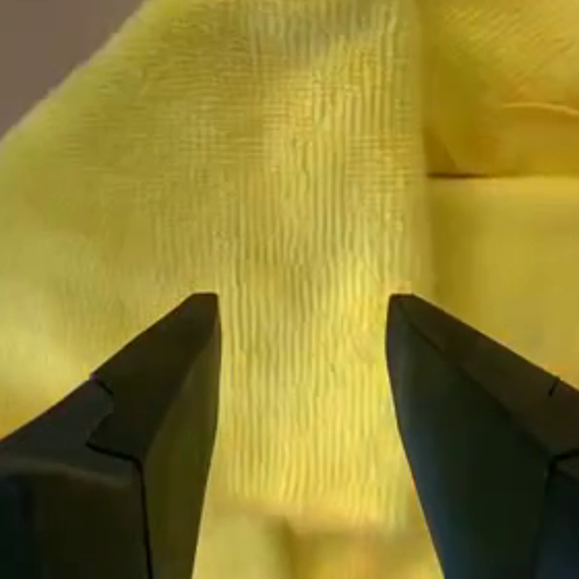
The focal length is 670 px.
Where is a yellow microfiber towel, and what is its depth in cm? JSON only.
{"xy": [354, 127], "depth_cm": 14.0}
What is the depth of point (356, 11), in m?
0.138
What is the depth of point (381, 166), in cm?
14.1
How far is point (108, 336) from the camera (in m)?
0.161
